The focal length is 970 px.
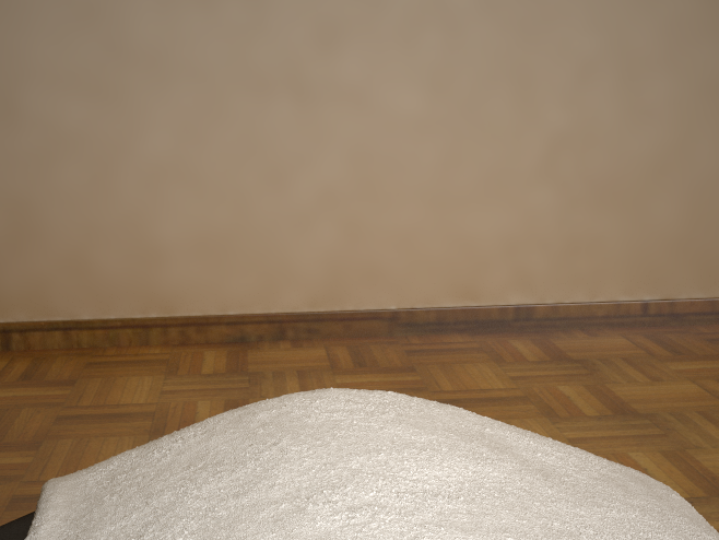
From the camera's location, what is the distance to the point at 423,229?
339 centimetres

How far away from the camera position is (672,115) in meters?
3.43

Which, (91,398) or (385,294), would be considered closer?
(91,398)

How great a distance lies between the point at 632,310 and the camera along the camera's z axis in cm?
354

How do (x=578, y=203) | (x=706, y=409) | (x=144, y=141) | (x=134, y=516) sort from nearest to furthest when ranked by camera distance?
1. (x=134, y=516)
2. (x=706, y=409)
3. (x=144, y=141)
4. (x=578, y=203)

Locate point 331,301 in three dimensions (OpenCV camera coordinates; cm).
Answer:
(-10, 11, 339)

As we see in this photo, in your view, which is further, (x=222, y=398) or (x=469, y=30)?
(x=469, y=30)

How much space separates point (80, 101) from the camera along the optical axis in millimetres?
3162

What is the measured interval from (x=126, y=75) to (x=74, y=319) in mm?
851

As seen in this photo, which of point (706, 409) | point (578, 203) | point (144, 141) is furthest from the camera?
point (578, 203)

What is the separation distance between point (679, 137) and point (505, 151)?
63cm

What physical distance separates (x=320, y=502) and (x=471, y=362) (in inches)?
89.6

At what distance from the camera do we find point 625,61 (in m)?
3.37

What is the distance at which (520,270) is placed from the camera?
346 cm

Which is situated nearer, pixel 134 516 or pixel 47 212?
pixel 134 516

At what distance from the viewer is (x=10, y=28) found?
3.09 meters

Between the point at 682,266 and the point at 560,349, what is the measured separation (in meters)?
0.63

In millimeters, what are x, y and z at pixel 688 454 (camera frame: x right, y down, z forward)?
(781, 434, 2357)

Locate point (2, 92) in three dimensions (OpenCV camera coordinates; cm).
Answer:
(-118, -59, 312)

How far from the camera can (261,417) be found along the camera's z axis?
1.12m

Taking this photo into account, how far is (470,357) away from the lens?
3166 millimetres

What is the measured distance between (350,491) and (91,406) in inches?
77.6

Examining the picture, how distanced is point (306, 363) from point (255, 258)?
446 millimetres
